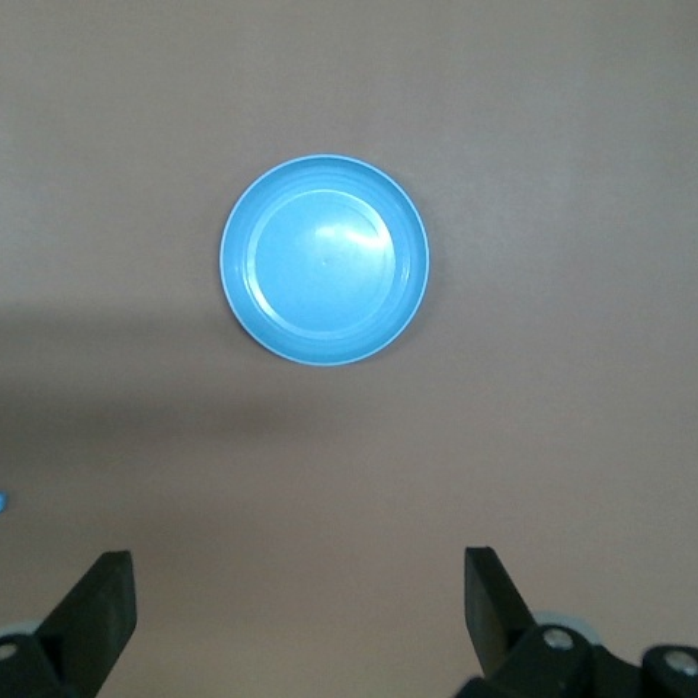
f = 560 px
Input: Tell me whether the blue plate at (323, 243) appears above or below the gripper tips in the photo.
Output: Above.
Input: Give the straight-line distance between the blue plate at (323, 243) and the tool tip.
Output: About 42.2 centimeters.
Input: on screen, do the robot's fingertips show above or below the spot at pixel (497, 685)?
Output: Above.
